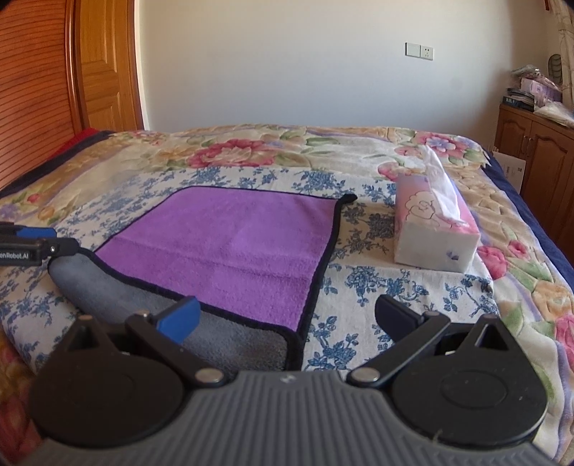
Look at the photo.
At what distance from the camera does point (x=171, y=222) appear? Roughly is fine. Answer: Looking through the camera, point (x=171, y=222) is about 333 mm away.
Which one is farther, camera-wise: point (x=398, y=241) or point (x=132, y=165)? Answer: Between point (x=398, y=241) and point (x=132, y=165), the one lying at greater depth is point (x=132, y=165).
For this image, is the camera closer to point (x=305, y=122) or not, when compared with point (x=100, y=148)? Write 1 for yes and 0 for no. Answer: 0
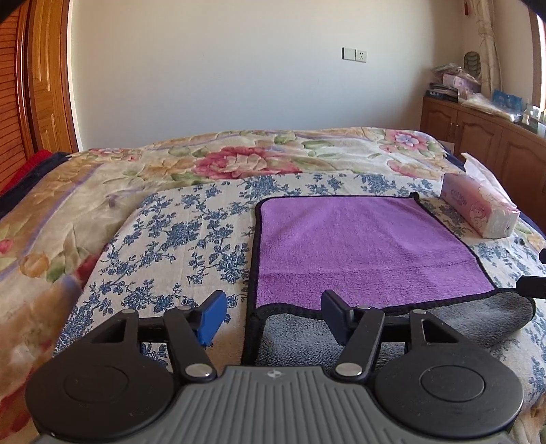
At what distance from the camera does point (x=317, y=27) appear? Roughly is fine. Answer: Looking through the camera, point (x=317, y=27) is about 1124 mm away.
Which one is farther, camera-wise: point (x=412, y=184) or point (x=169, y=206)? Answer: Between point (x=412, y=184) and point (x=169, y=206), the one lying at greater depth is point (x=412, y=184).
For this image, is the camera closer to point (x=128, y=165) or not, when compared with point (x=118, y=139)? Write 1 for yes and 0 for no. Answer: 1
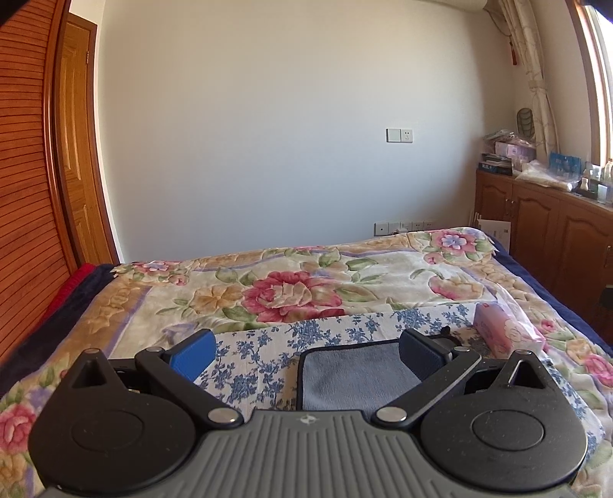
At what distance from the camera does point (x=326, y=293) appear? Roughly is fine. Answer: Looking through the camera, point (x=326, y=293) is about 742 mm away.
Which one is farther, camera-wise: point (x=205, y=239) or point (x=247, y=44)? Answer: Between point (x=205, y=239) and point (x=247, y=44), the one lying at greater depth is point (x=205, y=239).
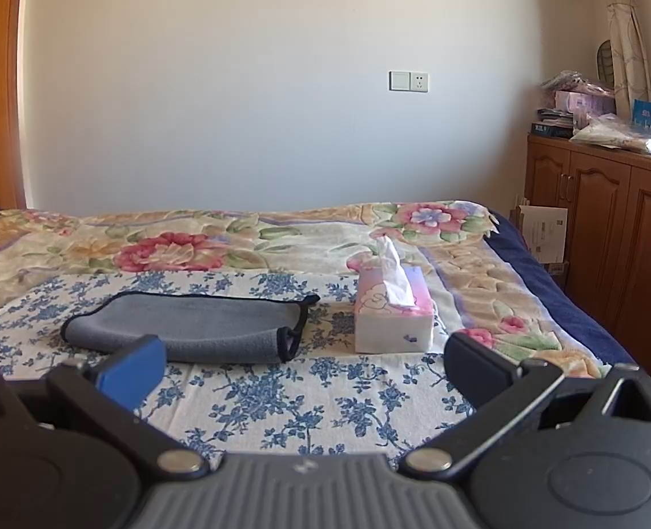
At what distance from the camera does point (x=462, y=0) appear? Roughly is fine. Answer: Looking through the camera, point (x=462, y=0) is about 1500 mm away.
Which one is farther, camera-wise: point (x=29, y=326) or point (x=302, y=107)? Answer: Between point (x=29, y=326) and point (x=302, y=107), the one lying at greater depth is point (x=302, y=107).
